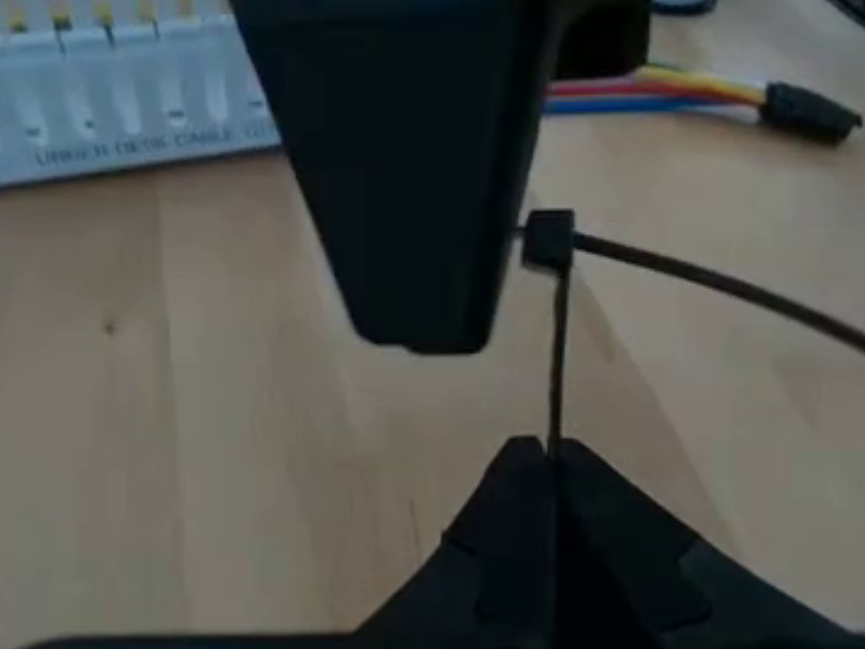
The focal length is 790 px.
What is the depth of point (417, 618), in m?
0.060
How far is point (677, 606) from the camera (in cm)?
6.2
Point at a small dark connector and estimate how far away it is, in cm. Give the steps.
Position in the image: (800, 112)
Edge pixels: (767, 100), (855, 129)
Apparent size = sqrt((855 - 767)**2 + (129 - 100)**2) = 93 px
True size ~ 3.9 cm
Depth = focal length * true size / apparent size = 790 * 3.9 / 93 = 33.1 cm
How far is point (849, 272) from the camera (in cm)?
27.8
